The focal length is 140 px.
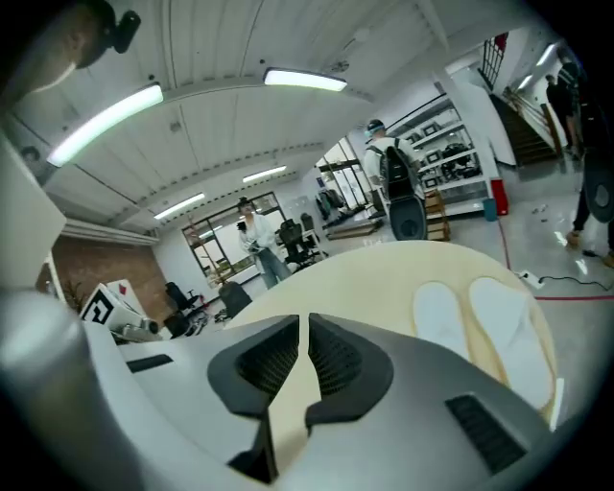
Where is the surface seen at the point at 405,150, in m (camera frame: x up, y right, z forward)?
(0.836, 0.904, 1.008)

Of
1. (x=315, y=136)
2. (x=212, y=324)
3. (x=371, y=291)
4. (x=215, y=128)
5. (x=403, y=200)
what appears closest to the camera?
(x=371, y=291)

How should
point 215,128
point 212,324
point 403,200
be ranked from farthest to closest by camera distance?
1. point 212,324
2. point 215,128
3. point 403,200

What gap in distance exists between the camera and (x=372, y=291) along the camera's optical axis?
401 millimetres

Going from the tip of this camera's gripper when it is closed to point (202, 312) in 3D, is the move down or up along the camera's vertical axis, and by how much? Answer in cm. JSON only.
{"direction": "down", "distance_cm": 187.4}

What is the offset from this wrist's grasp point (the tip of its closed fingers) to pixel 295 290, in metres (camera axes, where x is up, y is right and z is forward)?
(-0.164, -0.031, 0.550)

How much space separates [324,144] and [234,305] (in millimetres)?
4600

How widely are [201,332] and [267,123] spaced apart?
4.134 metres

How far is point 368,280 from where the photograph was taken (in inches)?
18.06

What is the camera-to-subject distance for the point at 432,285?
0.289m

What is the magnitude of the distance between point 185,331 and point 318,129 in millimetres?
5827

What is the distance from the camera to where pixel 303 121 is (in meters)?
2.490

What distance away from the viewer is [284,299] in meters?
0.615

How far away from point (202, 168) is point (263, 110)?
1.652 meters

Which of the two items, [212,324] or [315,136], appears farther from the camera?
[315,136]

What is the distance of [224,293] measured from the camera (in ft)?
4.867

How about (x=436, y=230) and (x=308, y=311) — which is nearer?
(x=308, y=311)

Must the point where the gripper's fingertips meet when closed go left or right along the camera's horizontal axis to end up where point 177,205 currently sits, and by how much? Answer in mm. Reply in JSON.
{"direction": "left", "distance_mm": 2684}

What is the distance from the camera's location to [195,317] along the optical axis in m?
3.112

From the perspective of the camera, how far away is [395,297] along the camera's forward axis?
326 millimetres

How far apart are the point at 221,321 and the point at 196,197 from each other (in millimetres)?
2653

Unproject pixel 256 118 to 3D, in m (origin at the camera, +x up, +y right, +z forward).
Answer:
(2.069, -0.783, 1.894)

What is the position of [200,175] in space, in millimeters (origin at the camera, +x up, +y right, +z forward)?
(1412, -2149, 2496)

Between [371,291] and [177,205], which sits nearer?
[371,291]

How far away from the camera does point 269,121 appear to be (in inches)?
82.53

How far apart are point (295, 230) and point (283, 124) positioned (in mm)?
2136

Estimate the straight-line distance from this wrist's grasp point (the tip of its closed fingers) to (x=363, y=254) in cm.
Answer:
64.1
